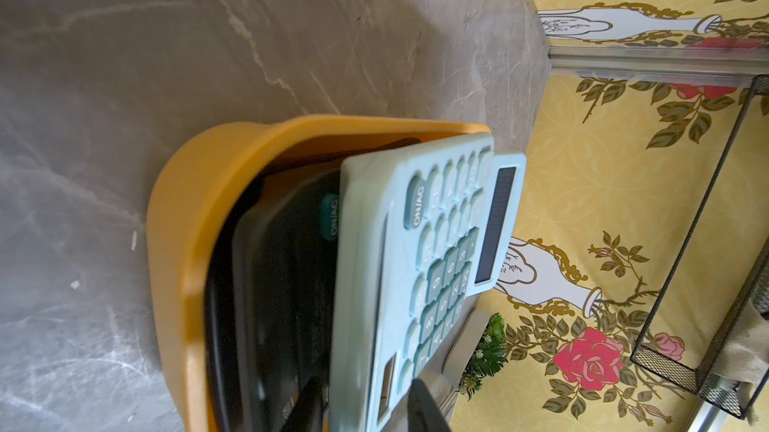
end effector move to the black calculator @ x=289, y=286 (L/R, U/D, F/B)	23 millimetres left, then 27 millimetres up, then 16 millimetres forward
